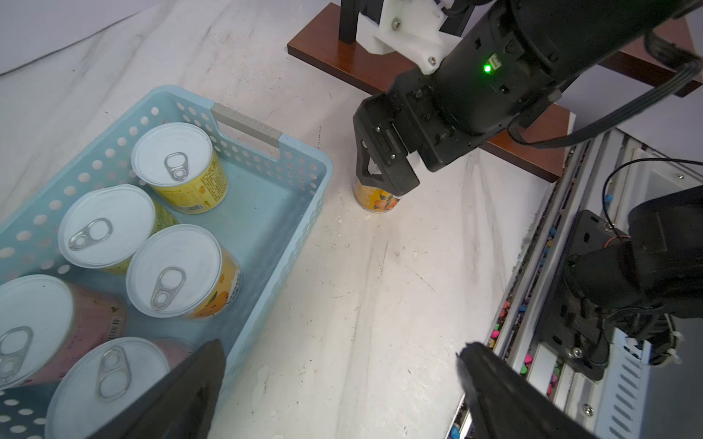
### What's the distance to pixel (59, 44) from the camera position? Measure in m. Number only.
0.371

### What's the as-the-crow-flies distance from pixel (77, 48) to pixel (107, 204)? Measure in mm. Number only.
343

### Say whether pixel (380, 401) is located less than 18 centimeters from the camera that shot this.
No.

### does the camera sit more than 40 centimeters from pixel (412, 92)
No.

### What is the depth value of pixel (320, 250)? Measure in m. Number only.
0.297

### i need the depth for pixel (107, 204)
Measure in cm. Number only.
22.7

